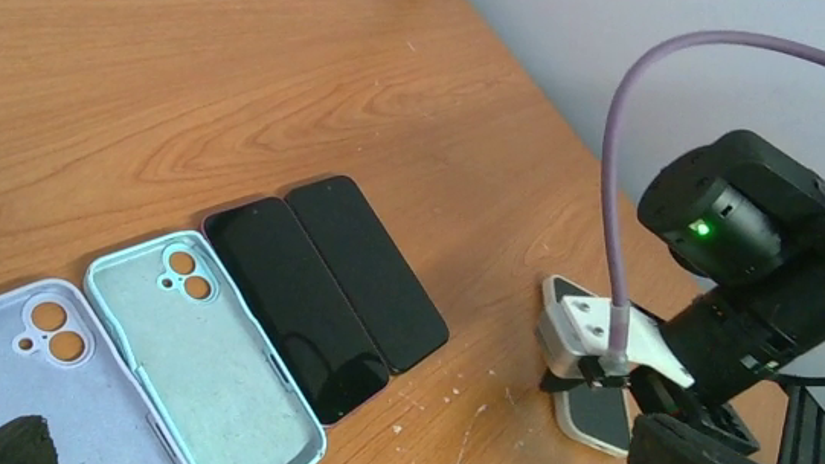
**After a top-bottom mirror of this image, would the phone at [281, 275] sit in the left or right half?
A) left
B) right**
A

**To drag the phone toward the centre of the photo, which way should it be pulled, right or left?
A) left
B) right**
B

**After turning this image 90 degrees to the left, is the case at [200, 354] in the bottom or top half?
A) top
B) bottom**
B

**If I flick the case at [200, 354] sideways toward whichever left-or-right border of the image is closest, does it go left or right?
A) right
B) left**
B

